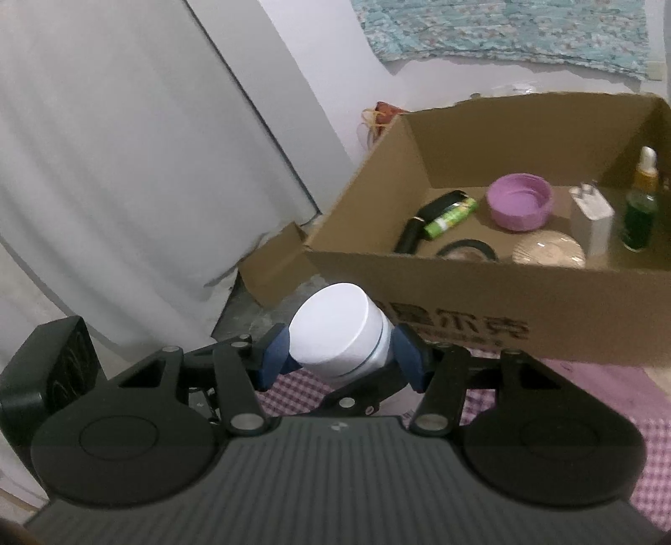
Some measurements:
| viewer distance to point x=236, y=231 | 119.1cm. |
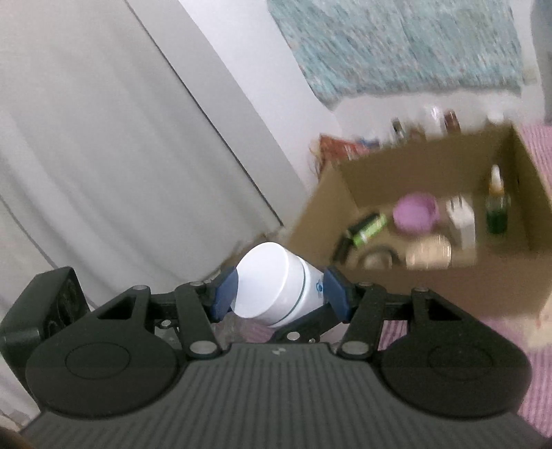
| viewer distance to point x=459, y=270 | 16.9cm. |
